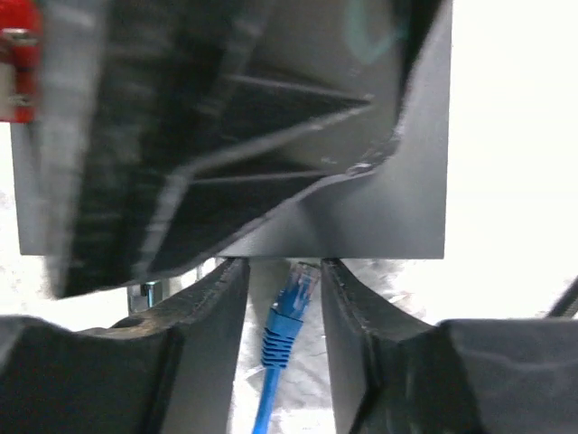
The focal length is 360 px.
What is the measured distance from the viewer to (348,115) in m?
0.073

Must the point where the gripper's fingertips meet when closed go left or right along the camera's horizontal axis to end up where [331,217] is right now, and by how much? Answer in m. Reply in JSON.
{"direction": "right", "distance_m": 0.018}

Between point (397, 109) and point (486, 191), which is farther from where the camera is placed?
point (486, 191)

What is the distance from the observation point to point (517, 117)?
0.468ft

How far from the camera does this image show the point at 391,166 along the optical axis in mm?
122

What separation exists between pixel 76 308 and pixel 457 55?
19.8 cm

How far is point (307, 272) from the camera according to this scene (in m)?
0.152

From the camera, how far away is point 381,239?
0.413 ft

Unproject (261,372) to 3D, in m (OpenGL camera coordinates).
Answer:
(-0.015, -0.070, -0.159)

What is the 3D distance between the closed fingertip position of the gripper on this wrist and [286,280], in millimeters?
11

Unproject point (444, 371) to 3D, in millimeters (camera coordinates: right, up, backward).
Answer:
(14, -15, -33)

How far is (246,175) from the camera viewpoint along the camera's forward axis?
0.069 m

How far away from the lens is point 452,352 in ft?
0.106

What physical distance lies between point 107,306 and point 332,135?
0.457ft

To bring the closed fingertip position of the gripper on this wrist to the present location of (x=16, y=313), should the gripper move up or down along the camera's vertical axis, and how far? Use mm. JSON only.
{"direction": "down", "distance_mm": 27}

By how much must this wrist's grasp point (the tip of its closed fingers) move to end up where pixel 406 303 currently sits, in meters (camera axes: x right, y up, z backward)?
(0.053, -0.019, -0.003)

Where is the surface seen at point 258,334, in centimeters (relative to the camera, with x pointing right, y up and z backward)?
(-1.6, -5.3, -15.8)

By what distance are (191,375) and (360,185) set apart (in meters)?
0.080

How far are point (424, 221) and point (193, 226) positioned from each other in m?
0.086

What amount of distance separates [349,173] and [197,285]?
5.4cm

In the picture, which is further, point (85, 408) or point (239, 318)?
point (239, 318)

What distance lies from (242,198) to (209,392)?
0.051 m

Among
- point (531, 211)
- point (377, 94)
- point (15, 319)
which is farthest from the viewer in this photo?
point (531, 211)

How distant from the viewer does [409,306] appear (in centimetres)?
15.2

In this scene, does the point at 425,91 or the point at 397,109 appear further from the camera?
the point at 425,91

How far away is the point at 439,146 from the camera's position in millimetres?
122

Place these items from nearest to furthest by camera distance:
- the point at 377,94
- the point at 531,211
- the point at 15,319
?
the point at 15,319 < the point at 377,94 < the point at 531,211
